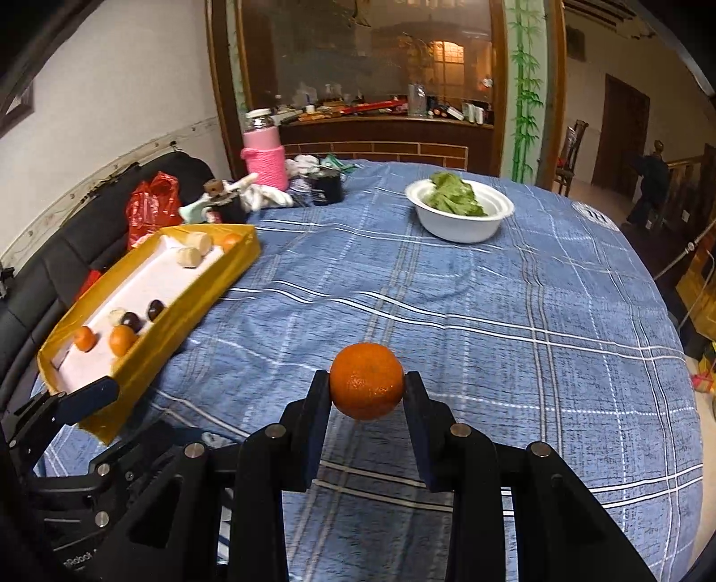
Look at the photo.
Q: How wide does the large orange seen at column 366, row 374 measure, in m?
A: Around 0.031 metres.
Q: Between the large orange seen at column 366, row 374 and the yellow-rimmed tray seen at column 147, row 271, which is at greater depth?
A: The yellow-rimmed tray.
